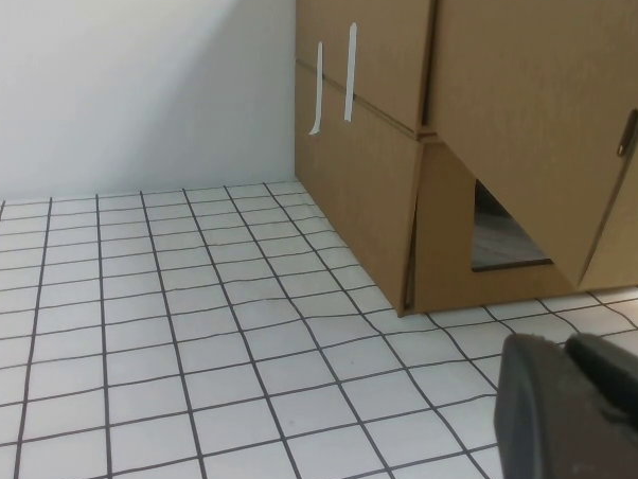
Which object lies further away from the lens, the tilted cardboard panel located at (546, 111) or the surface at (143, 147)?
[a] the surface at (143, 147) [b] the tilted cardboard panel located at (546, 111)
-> a
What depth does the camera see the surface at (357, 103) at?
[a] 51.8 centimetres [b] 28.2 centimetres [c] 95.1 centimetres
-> a
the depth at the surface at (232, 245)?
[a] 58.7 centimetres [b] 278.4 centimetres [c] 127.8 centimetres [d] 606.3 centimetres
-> a
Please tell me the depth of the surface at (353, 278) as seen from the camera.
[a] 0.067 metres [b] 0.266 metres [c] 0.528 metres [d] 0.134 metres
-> c
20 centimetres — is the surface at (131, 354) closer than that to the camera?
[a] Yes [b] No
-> b
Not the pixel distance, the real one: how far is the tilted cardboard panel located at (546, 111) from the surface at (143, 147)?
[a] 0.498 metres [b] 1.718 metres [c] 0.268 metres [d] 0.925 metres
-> a
